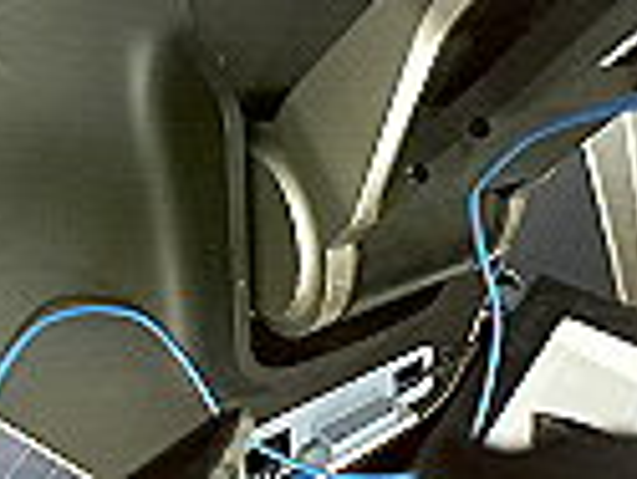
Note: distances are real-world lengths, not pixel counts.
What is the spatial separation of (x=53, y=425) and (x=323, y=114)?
0.22m

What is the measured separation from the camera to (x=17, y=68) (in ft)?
0.70

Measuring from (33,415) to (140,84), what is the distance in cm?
18.9

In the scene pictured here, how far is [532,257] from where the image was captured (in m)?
1.34

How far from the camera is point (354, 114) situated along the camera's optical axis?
0.655 ft

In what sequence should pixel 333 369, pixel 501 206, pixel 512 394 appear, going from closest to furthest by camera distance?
pixel 501 206 < pixel 333 369 < pixel 512 394

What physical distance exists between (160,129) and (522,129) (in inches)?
7.12

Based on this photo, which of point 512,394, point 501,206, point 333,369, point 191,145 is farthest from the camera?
point 512,394

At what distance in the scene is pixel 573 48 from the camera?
0.492 feet

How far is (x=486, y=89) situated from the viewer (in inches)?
6.69

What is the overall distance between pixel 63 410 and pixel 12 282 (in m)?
0.08

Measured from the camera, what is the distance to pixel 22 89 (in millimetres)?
214

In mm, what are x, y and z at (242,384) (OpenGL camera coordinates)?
(-54, -102, -316)

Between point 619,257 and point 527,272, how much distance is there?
58.9 cm

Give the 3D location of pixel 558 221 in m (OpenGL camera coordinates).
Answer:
(0.701, 0.052, -1.367)

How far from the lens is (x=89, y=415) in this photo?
25.7cm

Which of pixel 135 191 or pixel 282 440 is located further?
pixel 282 440

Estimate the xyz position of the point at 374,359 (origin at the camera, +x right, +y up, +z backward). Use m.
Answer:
(0.050, -0.107, -0.406)

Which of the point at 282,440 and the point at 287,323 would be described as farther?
the point at 282,440

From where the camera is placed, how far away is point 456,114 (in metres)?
0.18

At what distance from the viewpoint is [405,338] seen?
425 millimetres

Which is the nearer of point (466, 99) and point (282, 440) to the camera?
point (466, 99)

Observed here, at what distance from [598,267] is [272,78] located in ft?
5.70
